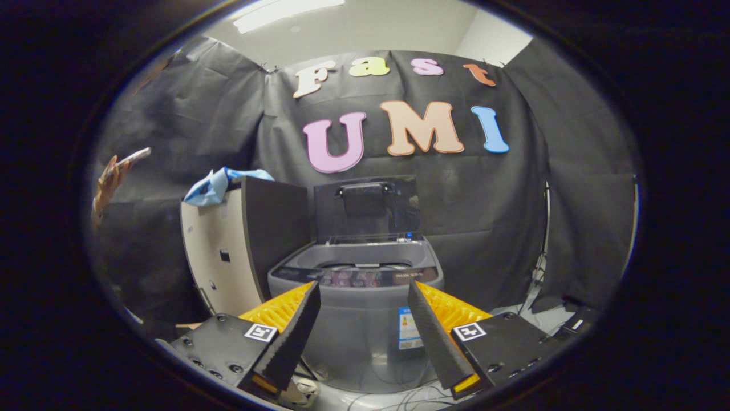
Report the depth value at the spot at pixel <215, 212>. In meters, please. Looking through the camera, the spot at pixel <215, 212> is about 0.310 m away.
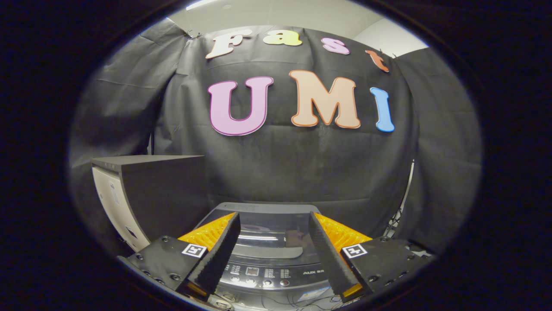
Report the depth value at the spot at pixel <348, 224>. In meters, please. Looking through the camera, the spot at pixel <348, 224> is about 0.589 m away.
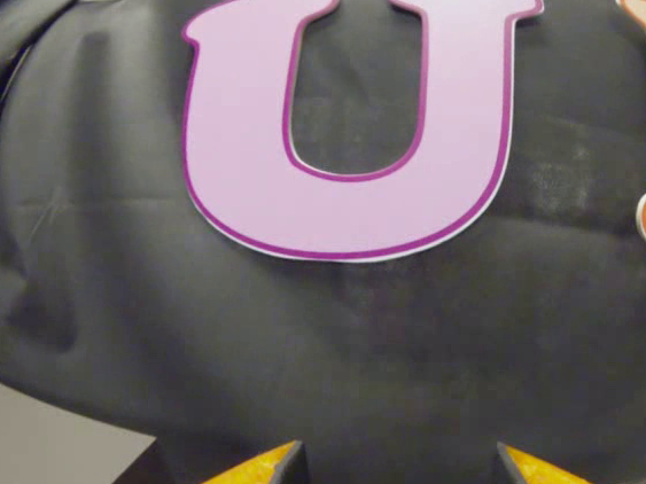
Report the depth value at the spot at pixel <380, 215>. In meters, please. Looking through the camera, the spot at pixel <380, 215> is about 0.246 m away.
